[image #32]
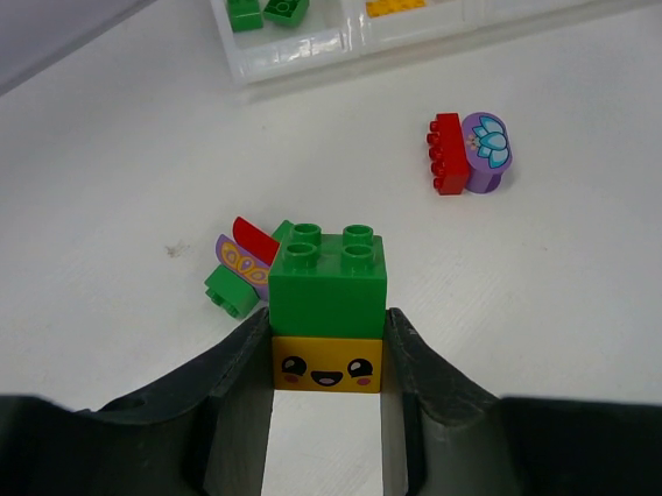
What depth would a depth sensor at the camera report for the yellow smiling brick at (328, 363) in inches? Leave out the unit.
5.0
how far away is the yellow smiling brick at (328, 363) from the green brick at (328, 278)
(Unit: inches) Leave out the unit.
1.0
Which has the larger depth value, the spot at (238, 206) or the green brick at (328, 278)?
spot at (238, 206)
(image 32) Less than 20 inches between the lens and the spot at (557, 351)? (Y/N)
Y
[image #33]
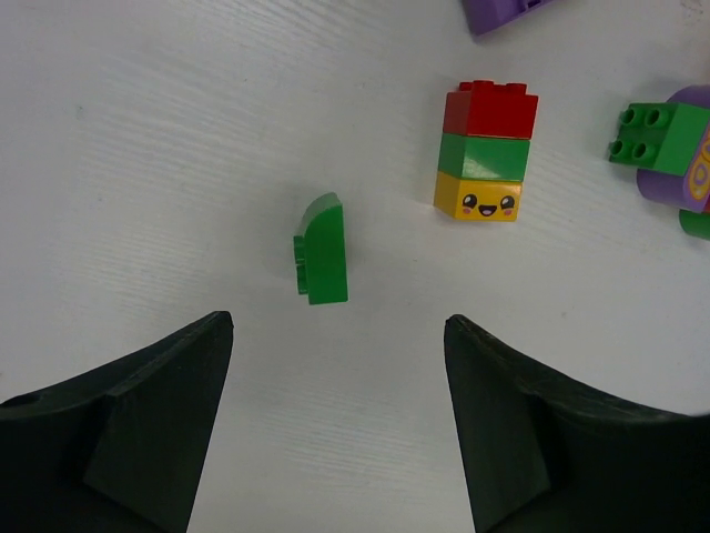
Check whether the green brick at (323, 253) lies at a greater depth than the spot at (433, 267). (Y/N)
N
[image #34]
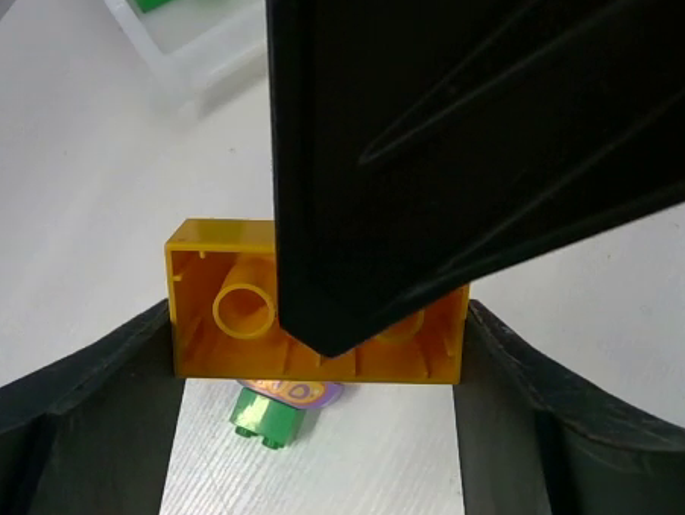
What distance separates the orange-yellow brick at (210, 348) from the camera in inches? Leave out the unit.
5.1
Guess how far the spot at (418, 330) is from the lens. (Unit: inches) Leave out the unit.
5.0
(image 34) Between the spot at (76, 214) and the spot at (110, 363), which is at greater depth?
spot at (76, 214)
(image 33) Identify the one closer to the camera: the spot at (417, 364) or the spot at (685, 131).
spot at (685, 131)
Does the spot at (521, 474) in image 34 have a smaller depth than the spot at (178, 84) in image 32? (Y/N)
Y
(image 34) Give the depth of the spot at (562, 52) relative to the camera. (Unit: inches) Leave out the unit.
2.4
